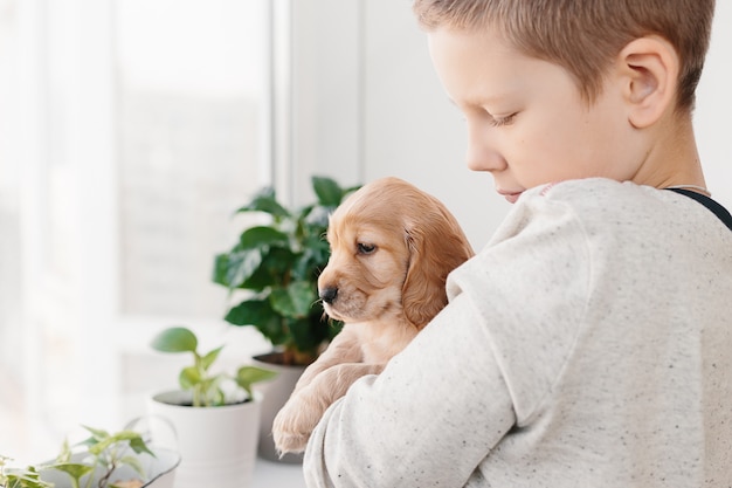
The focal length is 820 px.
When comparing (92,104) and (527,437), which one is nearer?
(527,437)

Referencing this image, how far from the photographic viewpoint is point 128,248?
2193mm

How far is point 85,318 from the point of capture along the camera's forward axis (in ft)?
7.18

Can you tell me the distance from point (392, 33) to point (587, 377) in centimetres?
114

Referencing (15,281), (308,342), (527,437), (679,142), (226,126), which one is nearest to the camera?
(527,437)

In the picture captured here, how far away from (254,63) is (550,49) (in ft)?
4.74

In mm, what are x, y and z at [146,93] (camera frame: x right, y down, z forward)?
(-569, -392, 2121)

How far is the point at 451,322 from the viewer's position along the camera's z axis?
0.54 metres

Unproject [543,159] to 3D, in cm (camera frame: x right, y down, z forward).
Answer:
(13, -6, 61)

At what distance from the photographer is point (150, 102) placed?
212 cm

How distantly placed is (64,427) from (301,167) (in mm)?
1396

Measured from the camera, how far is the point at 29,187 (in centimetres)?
262

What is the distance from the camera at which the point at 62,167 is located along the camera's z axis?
2.51 metres

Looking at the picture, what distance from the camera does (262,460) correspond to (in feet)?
4.70

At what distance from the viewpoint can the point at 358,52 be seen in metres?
1.65

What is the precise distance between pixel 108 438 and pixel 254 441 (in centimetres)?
29

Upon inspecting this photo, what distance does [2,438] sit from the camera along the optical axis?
350cm

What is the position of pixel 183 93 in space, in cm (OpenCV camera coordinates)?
(-47, -39, 209)

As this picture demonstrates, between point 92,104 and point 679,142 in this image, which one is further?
point 92,104

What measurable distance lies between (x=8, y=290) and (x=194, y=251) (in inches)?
95.1

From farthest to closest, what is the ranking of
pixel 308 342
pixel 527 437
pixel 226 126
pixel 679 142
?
1. pixel 226 126
2. pixel 308 342
3. pixel 679 142
4. pixel 527 437

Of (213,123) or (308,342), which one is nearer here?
(308,342)

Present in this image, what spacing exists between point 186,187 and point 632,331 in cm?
176
